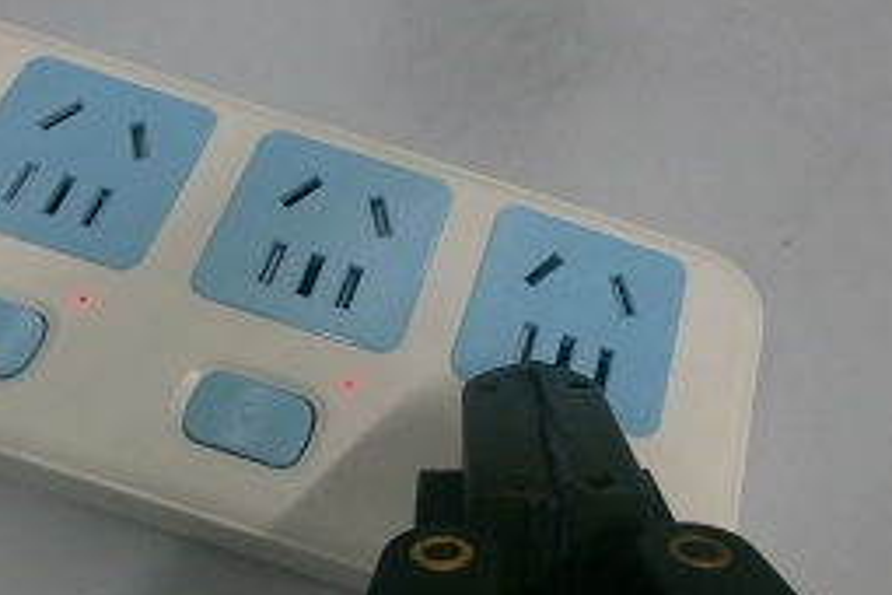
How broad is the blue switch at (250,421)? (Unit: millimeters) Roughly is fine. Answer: 11 millimeters.
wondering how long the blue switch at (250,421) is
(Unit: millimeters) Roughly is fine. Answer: 18 millimeters.
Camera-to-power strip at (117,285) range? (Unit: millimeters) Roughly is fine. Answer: 115 millimeters.
